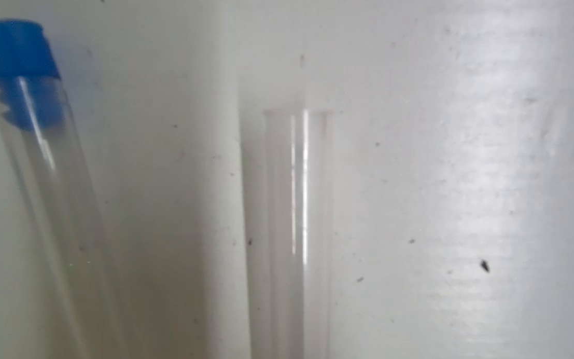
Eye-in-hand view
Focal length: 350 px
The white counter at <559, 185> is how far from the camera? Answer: 0.082 m
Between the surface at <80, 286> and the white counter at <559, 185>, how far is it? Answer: 0.130 m
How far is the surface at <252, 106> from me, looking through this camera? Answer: 0.090 m
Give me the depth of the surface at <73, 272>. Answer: 0.100 m
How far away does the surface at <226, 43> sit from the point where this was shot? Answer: 0.089 m
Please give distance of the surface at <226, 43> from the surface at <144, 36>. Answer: 0.021 m
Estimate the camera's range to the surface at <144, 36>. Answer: 0.092 m
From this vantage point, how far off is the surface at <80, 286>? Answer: 0.100 m
